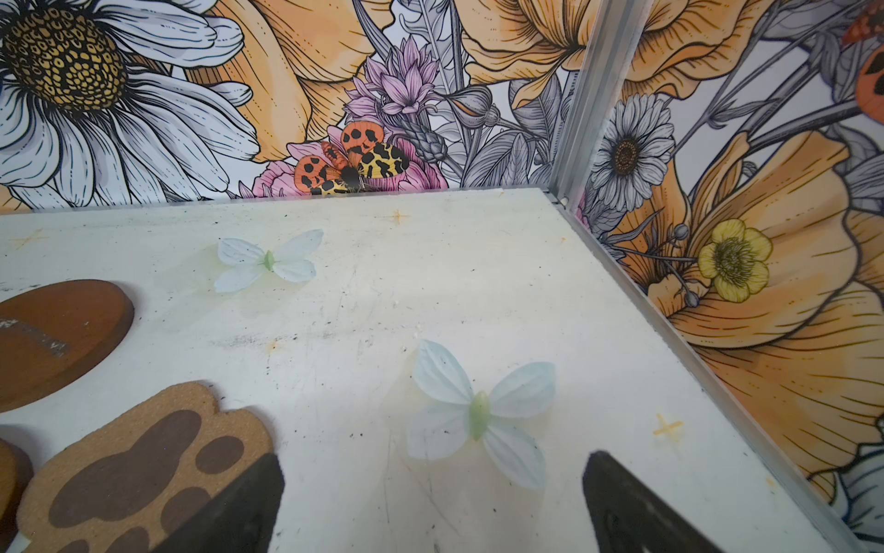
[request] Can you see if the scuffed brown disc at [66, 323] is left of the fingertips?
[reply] yep
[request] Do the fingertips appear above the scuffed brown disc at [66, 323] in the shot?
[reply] nope
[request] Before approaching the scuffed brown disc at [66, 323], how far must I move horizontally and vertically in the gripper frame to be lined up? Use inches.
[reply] left 10.7 in, then down 1.4 in
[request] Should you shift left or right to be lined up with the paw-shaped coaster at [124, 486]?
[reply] left
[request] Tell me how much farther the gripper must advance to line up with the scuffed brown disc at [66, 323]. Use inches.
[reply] 5.4 in
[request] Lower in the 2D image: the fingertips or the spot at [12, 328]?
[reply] the fingertips
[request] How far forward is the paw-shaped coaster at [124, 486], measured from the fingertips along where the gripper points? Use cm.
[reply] 4.5 cm
